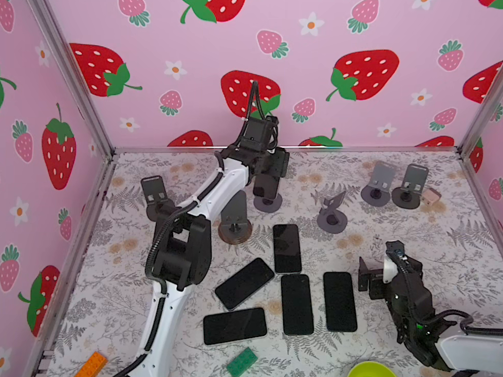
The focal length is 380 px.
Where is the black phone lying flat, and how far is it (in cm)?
(297, 320), 88.1 cm
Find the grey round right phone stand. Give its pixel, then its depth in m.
(376, 192), 1.104 m
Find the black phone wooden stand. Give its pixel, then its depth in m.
(256, 274), 0.952 m
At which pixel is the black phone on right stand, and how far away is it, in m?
(339, 309), 0.894 m
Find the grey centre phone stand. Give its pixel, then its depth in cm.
(330, 218), 104.3 cm
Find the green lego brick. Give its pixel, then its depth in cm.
(245, 360), 81.0 cm
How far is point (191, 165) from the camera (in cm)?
120.3
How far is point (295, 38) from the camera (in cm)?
97.8
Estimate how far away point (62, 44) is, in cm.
95.7
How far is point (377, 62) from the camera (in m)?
1.044
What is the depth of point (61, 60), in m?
0.974
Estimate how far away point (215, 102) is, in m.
1.133
